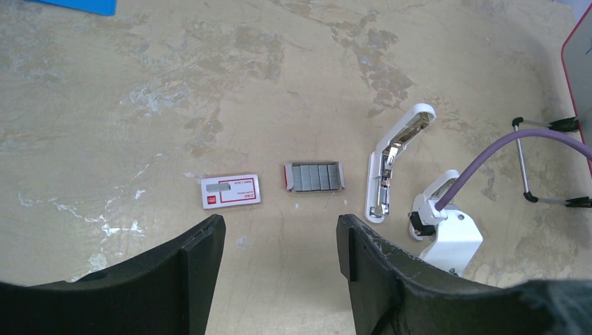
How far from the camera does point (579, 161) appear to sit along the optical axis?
0.590 metres

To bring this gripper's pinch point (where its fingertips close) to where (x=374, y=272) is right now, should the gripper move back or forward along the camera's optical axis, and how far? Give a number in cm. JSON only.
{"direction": "back", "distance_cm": 5.8}

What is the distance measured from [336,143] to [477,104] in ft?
0.985

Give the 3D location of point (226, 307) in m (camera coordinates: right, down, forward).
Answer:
(-0.087, 0.160, 0.349)

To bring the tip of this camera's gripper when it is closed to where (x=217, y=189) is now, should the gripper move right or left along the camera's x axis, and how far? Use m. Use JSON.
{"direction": "left", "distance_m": 0.092}

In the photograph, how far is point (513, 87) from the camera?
1.908 feet

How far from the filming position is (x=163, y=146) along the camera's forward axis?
367 millimetres

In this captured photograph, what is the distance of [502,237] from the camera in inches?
19.35

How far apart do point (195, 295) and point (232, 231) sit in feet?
0.896

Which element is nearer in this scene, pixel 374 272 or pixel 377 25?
pixel 374 272

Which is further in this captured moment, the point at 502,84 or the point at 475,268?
the point at 502,84

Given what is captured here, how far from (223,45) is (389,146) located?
271 millimetres

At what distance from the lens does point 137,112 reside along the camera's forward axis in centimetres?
36.7

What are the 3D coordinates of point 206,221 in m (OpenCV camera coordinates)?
(-0.041, 0.022, 0.130)

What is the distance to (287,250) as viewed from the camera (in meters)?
0.384

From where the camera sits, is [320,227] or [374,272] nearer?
[374,272]

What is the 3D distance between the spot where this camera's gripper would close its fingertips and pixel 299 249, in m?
0.253

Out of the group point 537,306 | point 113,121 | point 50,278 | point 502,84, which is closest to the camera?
point 537,306

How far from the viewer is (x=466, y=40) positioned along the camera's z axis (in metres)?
0.573

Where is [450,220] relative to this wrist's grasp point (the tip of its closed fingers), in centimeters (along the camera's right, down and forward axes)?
(15.0, 2.2, 13.5)

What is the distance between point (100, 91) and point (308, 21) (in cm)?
31.2

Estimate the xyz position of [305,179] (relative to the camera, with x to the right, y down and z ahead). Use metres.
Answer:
(0.007, 0.012, 0.404)

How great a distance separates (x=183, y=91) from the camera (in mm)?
390

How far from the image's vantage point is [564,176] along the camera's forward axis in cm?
56.7

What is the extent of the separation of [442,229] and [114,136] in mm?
374

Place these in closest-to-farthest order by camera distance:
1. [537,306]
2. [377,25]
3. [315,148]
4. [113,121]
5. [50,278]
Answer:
[537,306] < [50,278] < [113,121] < [315,148] < [377,25]

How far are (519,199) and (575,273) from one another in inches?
6.39
